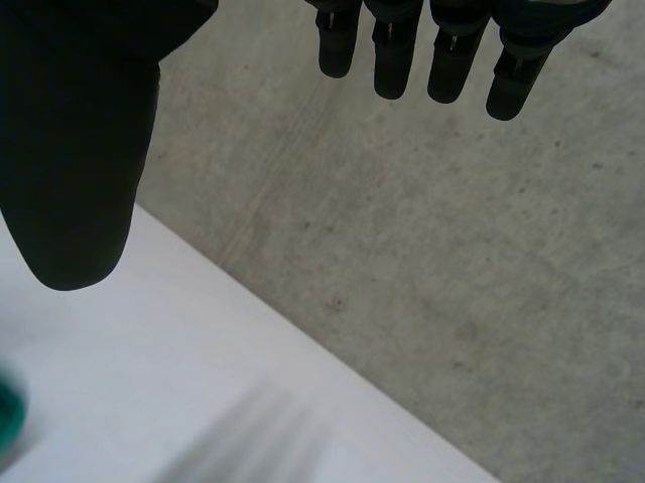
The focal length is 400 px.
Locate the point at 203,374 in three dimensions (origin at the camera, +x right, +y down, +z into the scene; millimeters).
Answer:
(-123, 146, 422)

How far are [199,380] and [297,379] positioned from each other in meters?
0.148

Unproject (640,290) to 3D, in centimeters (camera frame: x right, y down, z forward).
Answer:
(42.2, 6.8, 51.6)

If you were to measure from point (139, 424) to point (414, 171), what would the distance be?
1.539 ft

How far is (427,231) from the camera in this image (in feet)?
1.940

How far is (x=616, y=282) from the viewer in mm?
523

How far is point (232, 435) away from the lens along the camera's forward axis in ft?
1.209

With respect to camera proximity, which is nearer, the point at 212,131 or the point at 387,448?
the point at 387,448

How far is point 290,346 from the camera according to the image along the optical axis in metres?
0.584

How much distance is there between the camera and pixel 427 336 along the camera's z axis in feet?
1.969

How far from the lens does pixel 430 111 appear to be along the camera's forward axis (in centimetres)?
58.0

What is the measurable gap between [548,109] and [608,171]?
113 mm

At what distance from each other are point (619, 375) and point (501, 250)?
224 millimetres

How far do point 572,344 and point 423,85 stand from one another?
0.423m

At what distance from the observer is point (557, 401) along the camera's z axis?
0.552 m

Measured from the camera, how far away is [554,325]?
0.548 meters

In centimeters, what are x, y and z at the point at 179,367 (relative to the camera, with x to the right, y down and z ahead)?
(-14.5, 13.5, 41.1)

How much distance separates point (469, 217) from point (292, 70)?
14.17 inches

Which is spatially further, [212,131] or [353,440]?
[212,131]

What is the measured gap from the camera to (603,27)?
20.15 inches
